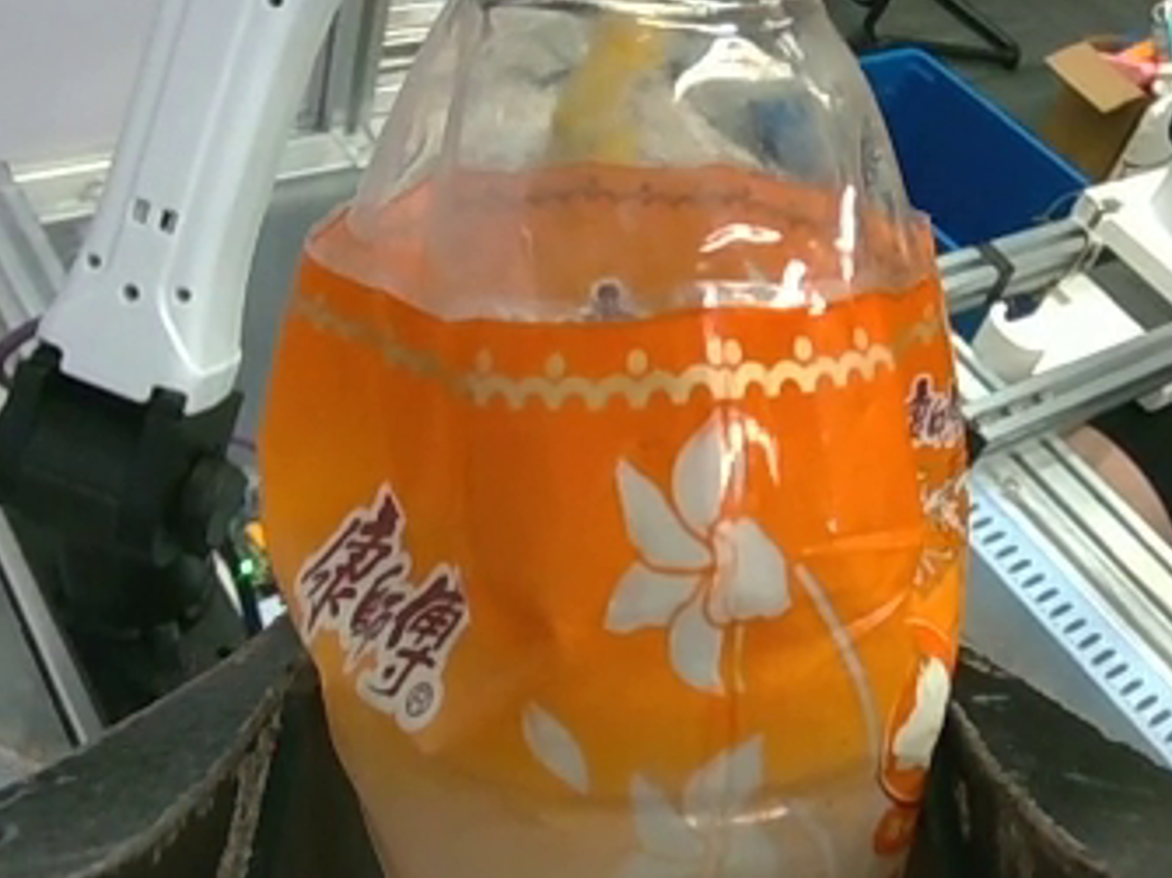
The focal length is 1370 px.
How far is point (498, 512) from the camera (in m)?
0.084
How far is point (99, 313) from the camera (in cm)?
48.5
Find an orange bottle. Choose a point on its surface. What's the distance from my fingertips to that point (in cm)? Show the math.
Where the fingertips would meet: at (614, 554), depth ≈ 14.9 cm
Orange bottle: at (613, 449), depth ≈ 8.2 cm
Ahead = object depth - fingertip depth = 8.2 - 14.9 = -6.7 cm
Right of the fingertips ≈ 0.1 cm
Down from the fingertips ≈ -1.5 cm
Total distance = sqrt(ahead^2 + right^2 + down^2) = sqrt((-6.7)^2 + 0.1^2 + (-1.5)^2) = 6.9 cm
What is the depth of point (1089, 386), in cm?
87.9
